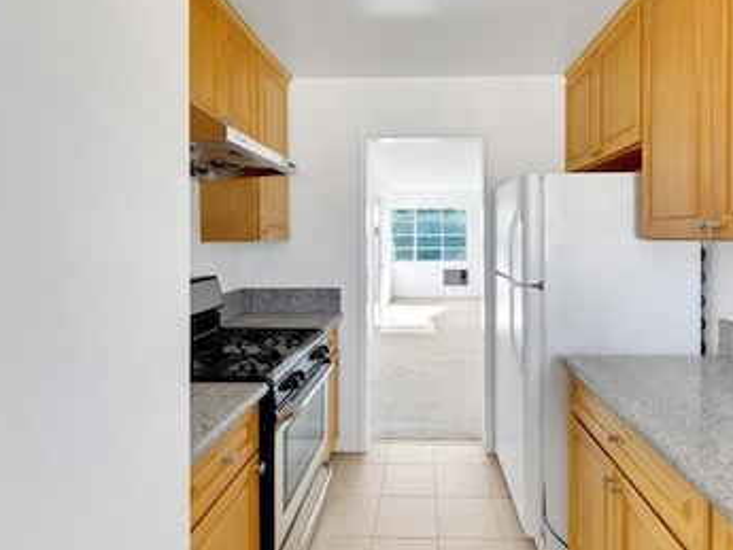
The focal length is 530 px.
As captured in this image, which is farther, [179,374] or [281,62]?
[281,62]

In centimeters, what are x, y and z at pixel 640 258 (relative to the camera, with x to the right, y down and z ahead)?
(117, -8, 212)

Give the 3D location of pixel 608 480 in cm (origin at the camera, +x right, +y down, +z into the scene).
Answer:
(80, 66, 169)

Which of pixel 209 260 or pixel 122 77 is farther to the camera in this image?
pixel 209 260

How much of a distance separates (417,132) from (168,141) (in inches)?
97.9

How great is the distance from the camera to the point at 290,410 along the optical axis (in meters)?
2.03

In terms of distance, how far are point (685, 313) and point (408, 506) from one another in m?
1.64

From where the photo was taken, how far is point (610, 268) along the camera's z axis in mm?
2134

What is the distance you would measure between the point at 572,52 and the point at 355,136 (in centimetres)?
136

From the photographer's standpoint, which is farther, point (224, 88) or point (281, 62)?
point (281, 62)

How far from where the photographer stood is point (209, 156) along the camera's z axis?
83.1 inches

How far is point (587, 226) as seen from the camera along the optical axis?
213cm

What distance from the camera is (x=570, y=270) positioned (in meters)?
2.14

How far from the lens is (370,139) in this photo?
10.7ft

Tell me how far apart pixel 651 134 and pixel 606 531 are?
1436 millimetres

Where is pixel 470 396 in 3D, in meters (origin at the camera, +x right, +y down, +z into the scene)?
(0.92, 1.02, 4.53)

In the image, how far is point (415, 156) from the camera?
7324 mm

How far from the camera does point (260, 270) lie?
3.40m

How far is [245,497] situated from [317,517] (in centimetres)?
102

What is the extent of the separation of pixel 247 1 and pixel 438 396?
3.43 meters

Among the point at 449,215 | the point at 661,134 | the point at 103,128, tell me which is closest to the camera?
the point at 103,128

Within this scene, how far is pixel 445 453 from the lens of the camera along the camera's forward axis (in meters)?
3.41

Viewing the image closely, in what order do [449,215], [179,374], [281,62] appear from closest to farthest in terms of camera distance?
[179,374] → [281,62] → [449,215]
